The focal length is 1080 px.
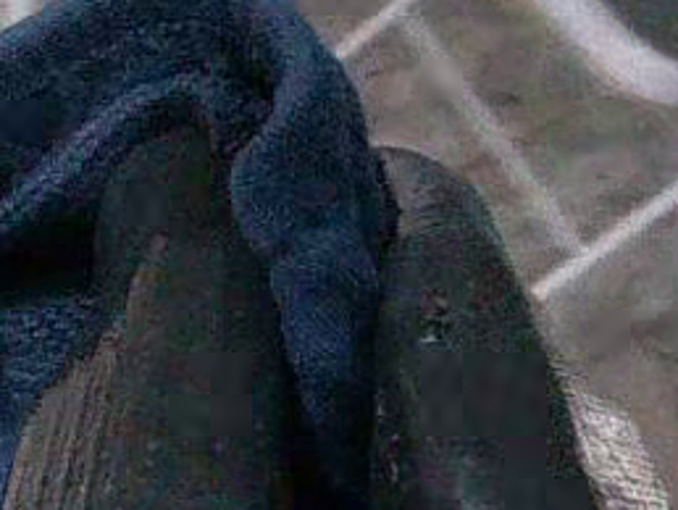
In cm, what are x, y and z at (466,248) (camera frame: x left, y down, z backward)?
(-0.8, -0.1, -7.2)

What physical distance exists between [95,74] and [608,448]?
0.167ft

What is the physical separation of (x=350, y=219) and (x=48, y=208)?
0.119 feet

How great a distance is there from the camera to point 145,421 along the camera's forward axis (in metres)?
0.059

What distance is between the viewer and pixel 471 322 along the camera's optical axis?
2.60 inches

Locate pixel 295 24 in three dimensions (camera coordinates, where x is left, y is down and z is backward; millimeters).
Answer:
(3, -17, -78)

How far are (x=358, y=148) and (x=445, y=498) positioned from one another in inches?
0.99

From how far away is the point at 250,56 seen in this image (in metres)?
0.081

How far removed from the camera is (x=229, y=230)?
0.233 ft

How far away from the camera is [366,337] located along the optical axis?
6.8 centimetres

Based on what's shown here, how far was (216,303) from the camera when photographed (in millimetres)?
65

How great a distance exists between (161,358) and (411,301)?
0.016 m

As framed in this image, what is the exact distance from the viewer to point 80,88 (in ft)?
0.295

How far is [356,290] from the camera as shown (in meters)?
0.068

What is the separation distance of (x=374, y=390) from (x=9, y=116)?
0.046 m

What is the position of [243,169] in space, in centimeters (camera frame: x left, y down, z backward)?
(0.6, -0.6, -7.0)

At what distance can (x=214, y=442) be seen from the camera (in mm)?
58
